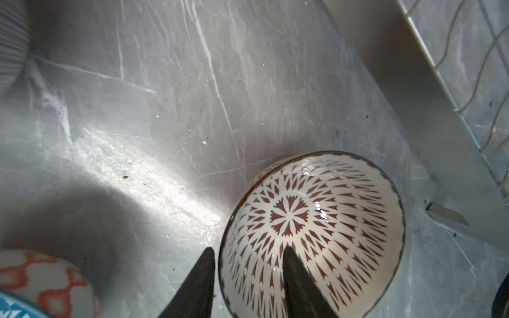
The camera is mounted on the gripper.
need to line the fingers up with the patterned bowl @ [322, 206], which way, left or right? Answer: Right
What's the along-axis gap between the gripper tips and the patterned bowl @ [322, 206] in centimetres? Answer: Roughly 5.1 centimetres
